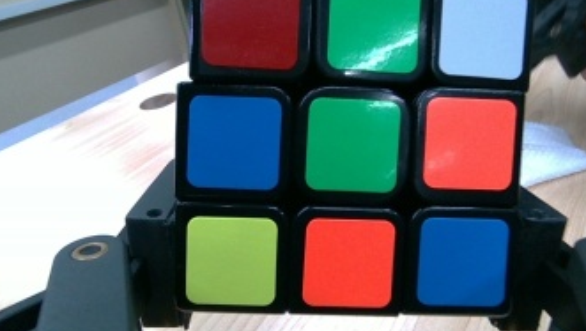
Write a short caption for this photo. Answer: A scrambled puzzle cube sits between the black jaws of a gripper.
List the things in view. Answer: A puzzle cube, black gripper parts on both sides, a light wooden surface and a piece of white material at the right are in view.
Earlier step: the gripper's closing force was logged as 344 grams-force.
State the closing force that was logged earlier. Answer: The logged closing force was 344 grams-force.
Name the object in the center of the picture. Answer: It is a puzzle cube with colored square stickers.
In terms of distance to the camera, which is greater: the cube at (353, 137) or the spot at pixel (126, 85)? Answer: the spot at pixel (126, 85)
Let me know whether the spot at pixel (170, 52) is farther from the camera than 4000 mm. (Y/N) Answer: N
